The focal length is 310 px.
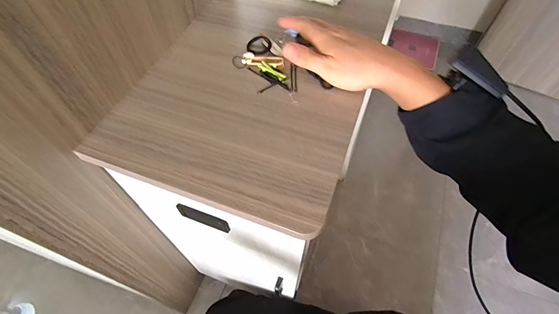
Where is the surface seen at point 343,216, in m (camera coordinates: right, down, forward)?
(0.221, 0.207, 1.060)

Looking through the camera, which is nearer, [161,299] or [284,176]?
[284,176]

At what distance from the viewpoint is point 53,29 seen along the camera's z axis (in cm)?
29.5

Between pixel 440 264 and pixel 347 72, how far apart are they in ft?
2.84

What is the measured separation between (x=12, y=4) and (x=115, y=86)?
0.14 m

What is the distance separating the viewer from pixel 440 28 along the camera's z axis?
1535 millimetres

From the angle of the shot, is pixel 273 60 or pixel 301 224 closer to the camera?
pixel 301 224

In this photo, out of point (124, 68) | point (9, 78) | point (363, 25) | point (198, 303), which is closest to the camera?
point (9, 78)

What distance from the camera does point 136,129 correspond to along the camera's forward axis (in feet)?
1.24

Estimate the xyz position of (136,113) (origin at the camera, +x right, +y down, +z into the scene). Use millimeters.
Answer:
(-185, -57, 393)

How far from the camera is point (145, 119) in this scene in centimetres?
38.7

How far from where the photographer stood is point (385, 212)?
1068 millimetres

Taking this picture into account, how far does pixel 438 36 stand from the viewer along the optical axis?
5.081ft

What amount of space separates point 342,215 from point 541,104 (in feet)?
3.17

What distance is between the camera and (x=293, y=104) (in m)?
0.40

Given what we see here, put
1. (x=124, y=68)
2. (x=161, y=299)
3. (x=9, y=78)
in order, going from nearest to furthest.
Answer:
(x=9, y=78) → (x=124, y=68) → (x=161, y=299)

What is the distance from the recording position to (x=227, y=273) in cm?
75.9

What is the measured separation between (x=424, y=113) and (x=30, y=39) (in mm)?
419

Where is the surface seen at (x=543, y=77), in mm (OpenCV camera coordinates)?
(1323, -400, 1532)

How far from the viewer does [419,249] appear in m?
1.01

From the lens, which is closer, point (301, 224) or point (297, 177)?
point (301, 224)

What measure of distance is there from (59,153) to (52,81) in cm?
8.1

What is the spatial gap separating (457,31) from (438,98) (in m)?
1.46
